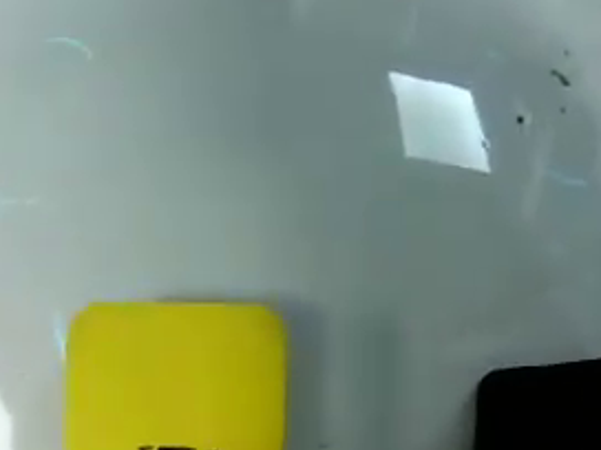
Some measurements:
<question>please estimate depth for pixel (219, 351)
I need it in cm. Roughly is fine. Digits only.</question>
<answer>9</answer>
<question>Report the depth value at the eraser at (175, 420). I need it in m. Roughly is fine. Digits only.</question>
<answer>0.08</answer>
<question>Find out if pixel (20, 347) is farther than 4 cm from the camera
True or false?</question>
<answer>true</answer>
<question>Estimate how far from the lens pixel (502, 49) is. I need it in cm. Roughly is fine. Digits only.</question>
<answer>20</answer>
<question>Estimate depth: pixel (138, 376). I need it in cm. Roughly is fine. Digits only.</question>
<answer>9</answer>
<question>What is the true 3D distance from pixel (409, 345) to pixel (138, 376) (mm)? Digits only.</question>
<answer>84</answer>
